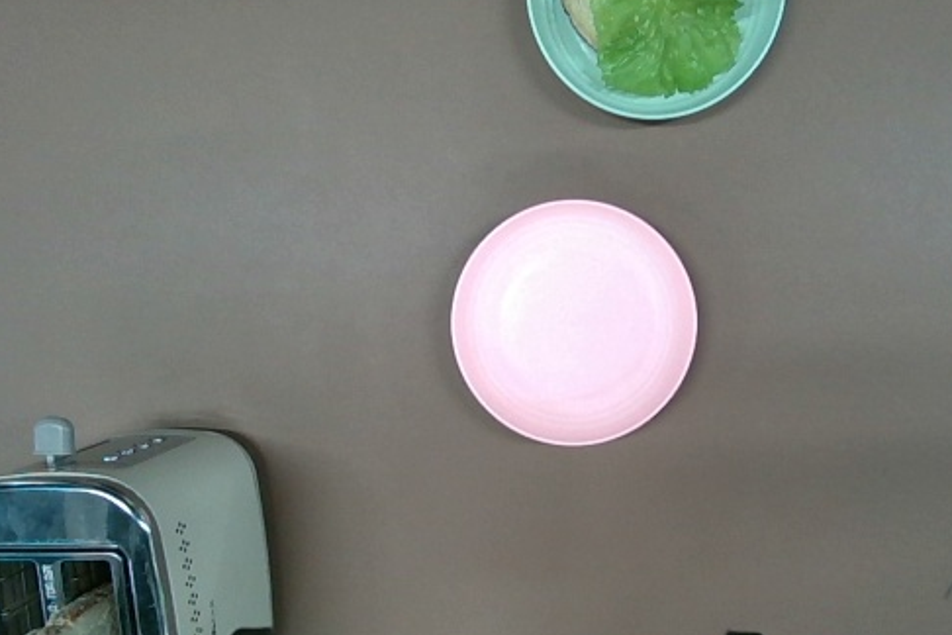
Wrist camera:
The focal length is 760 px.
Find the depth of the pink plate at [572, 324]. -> 0.63 m or so.
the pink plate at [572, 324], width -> 0.20 m
